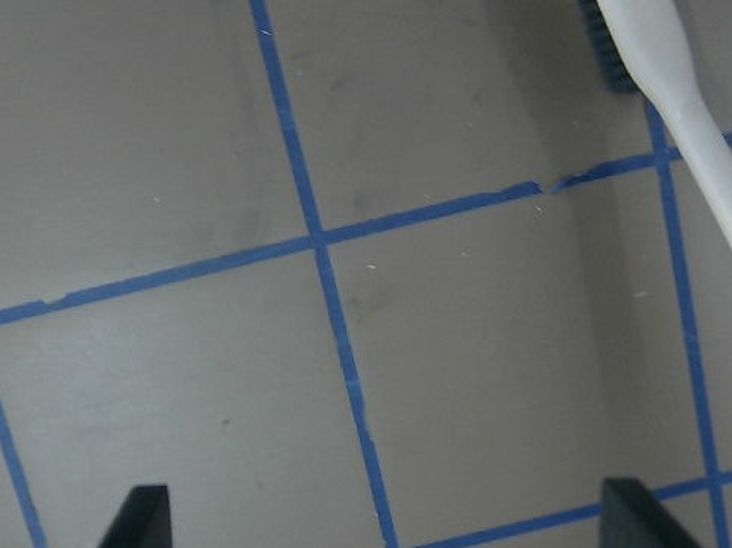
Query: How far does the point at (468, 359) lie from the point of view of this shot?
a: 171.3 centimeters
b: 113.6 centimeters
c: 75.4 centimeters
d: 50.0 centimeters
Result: d: 50.0 centimeters
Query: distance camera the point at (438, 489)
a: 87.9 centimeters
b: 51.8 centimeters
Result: b: 51.8 centimeters
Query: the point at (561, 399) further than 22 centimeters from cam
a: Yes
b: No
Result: a: Yes
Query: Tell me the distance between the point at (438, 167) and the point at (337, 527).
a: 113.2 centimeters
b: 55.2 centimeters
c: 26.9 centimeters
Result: c: 26.9 centimeters
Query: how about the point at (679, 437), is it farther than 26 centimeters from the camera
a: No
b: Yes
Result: b: Yes
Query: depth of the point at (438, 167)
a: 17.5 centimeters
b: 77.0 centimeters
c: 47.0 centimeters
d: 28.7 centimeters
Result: c: 47.0 centimeters
